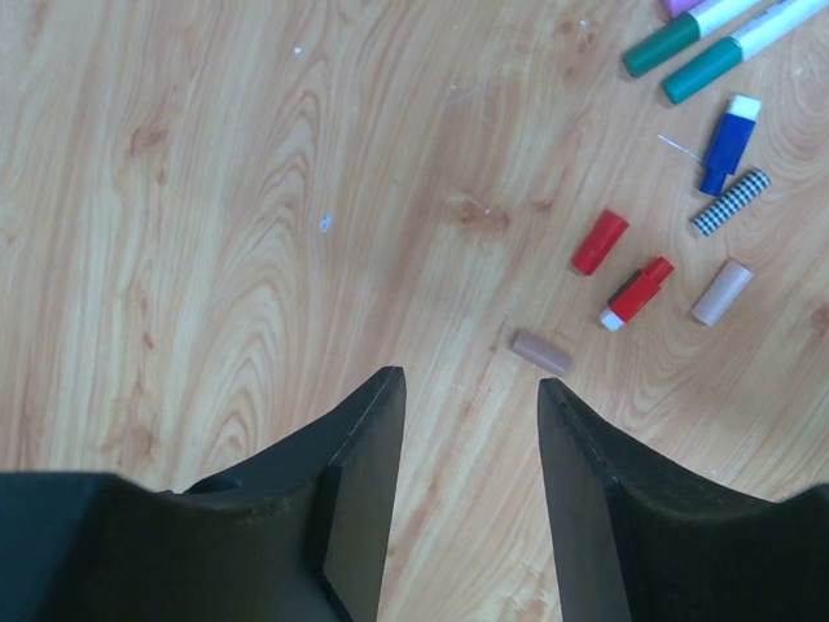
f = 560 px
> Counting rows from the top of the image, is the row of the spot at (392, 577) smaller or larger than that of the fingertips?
larger
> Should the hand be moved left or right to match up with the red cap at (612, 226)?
right
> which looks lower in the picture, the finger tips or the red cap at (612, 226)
the finger tips
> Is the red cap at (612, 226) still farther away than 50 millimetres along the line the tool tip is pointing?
yes
